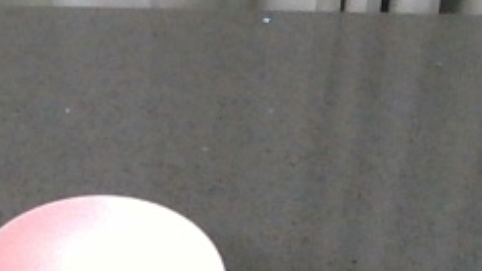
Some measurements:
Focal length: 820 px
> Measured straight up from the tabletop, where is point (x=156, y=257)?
Its height is 2.0 cm.
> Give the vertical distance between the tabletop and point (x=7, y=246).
Its height is 3.5 cm.
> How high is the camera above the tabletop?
It's 30.8 cm up.
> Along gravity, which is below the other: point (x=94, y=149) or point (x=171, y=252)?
It's point (x=94, y=149).
